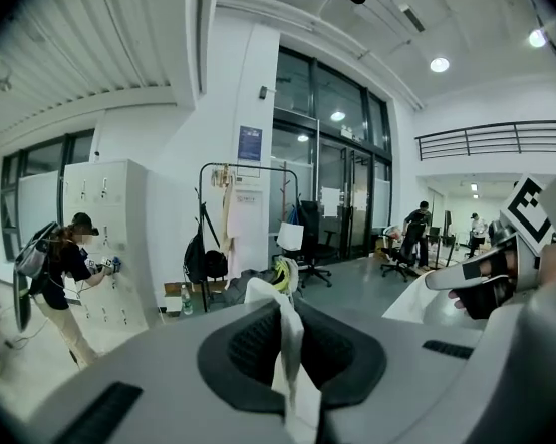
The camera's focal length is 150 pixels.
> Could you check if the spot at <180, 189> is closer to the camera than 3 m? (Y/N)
Y
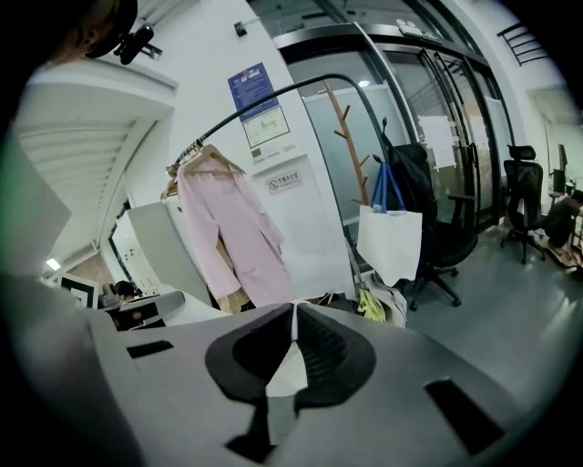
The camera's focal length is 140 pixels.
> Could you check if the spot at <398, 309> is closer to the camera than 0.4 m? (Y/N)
N
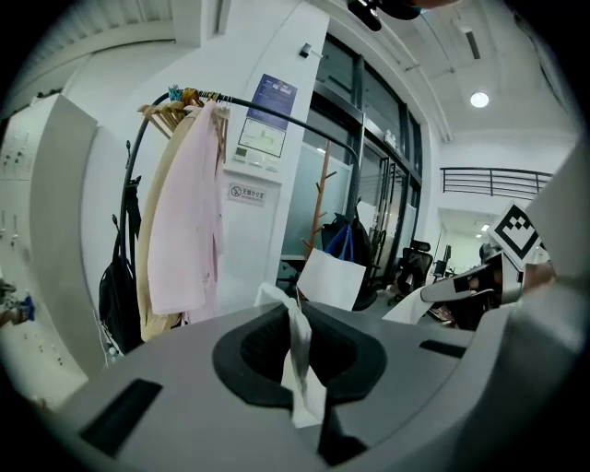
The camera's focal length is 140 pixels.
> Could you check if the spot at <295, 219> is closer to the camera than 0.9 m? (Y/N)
N
